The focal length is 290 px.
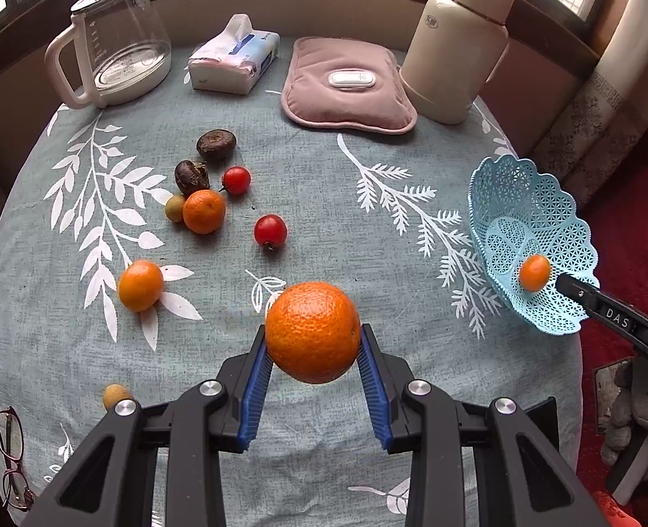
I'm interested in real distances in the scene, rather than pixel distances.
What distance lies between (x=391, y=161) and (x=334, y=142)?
2.70 inches

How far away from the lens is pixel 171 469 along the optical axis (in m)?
0.046

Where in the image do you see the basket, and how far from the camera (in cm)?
[550,210], 30.2 cm

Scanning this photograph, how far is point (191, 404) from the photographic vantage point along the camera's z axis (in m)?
0.068

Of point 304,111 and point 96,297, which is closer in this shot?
point 96,297

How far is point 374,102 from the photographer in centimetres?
31.3

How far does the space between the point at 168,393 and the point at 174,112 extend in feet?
1.086

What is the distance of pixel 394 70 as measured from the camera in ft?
1.168

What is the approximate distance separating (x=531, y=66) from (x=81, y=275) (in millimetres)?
989

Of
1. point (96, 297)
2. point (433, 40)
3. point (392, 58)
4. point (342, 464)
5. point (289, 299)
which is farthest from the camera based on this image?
point (392, 58)

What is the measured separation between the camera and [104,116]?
0.302 meters

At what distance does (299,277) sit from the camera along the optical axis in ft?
0.831

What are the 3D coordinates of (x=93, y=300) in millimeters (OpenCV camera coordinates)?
(-220, 37, 213)

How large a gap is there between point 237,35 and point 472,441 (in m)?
0.491

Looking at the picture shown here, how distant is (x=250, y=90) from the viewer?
33.7 centimetres

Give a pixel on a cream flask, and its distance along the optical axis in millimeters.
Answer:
(457, 40), 256 millimeters

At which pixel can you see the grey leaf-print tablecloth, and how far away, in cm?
(365, 238), 27.6 cm

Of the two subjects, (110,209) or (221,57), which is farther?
(221,57)

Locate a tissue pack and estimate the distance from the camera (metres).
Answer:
(235, 61), 0.299 metres

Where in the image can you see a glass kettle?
(114, 49)

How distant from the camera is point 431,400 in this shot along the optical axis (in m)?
0.072

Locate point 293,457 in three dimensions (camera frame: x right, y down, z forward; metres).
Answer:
(-0.023, 0.150, 0.190)
